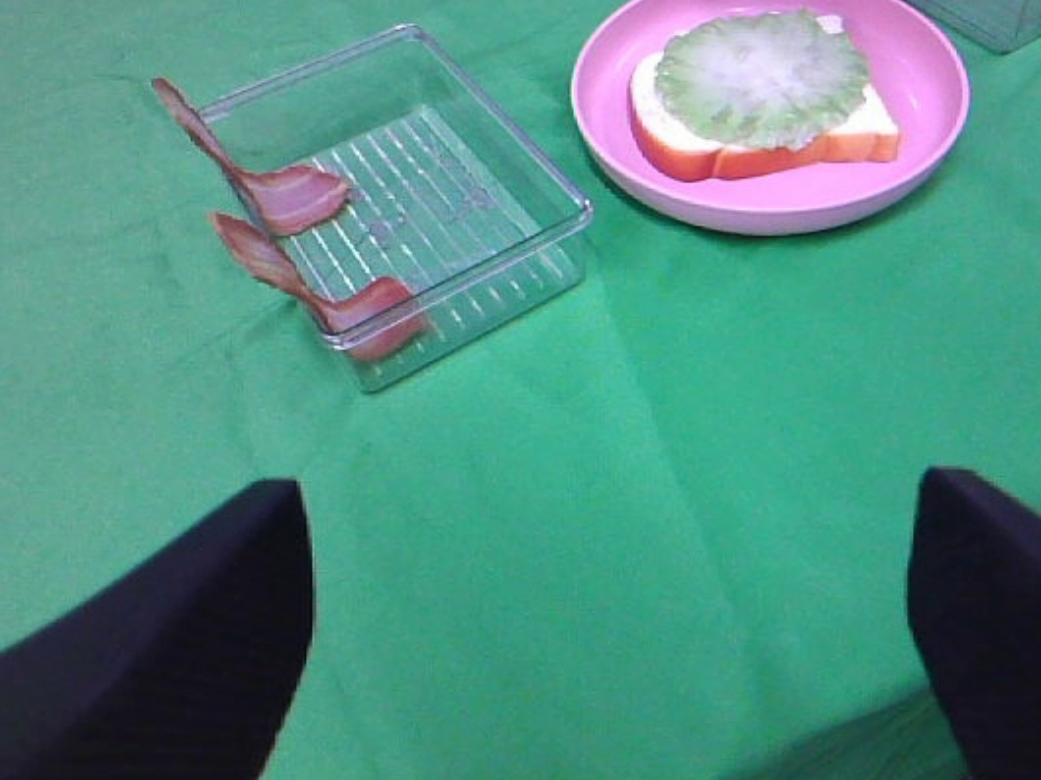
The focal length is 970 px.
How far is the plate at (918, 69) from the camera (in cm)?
50.8
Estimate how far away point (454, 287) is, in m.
0.422
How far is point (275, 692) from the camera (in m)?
0.108
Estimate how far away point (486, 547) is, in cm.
39.0
